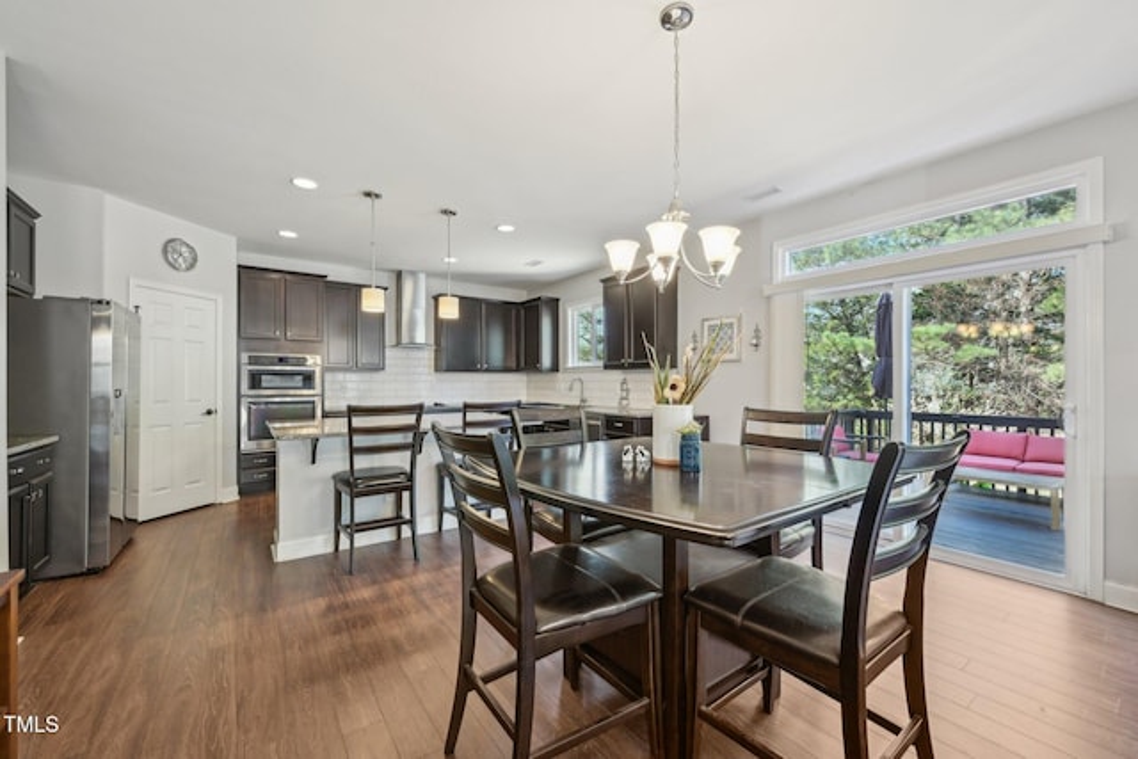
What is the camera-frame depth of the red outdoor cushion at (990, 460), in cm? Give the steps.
Edge pixels: (961, 457), (1016, 467)
Actual size across the line of sight ≈ 36.0 cm
Size in the image = √((1016 − 961)² + (467 − 457)²) = 56 px
Focal length ≈ 490 px
Distance = focal length × actual size ÷ size in the image = 490 × 36.0 ÷ 56 = 315.0 cm
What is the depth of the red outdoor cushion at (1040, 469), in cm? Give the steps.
Edge pixels: (1015, 468), (1065, 470)
Actual size across the line of sight ≈ 30.1 cm
Size in the image = √((1065 − 1015)² + (470 − 468)²) = 50 px
Distance = focal length × actual size ÷ size in the image = 490 × 30.1 ÷ 50 = 295.0 cm
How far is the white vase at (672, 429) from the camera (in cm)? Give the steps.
Edge pixels: (673, 404), (671, 466)
Actual size across the line of sight ≈ 23.9 cm
Size in the image = √((673 − 671)² + (466 − 404)²) = 62 px
Distance = focal length × actual size ÷ size in the image = 490 × 23.9 ÷ 62 = 188.9 cm
